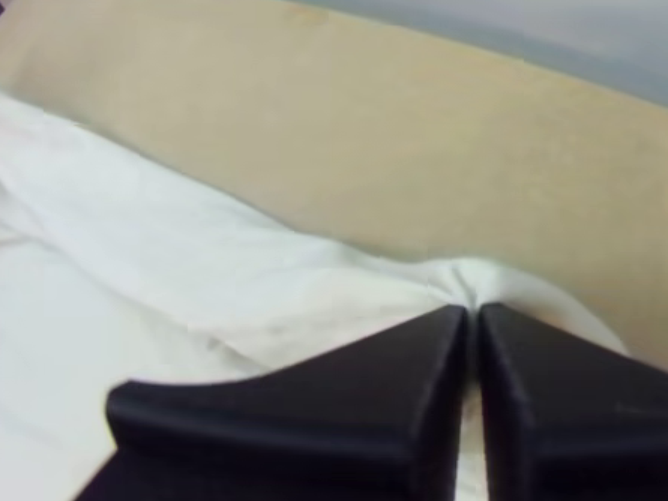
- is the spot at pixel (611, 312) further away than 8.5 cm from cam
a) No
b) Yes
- b)
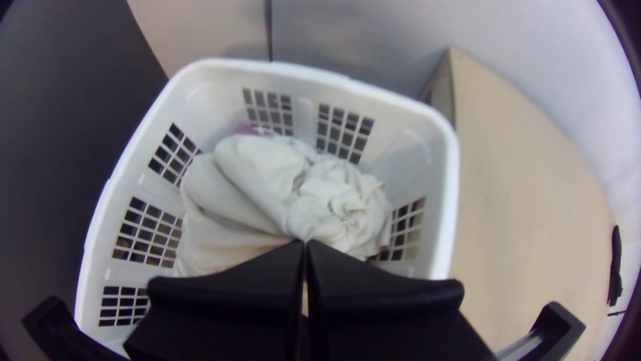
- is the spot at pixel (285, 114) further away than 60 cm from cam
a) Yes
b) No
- b)
